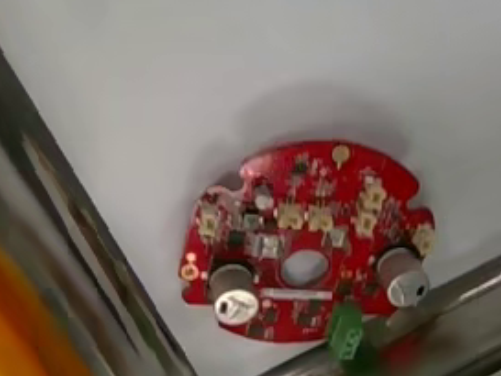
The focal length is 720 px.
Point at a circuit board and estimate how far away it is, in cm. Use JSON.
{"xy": [305, 239], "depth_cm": 26.0}
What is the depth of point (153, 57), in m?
0.235
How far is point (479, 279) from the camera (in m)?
0.292
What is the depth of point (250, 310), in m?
0.251
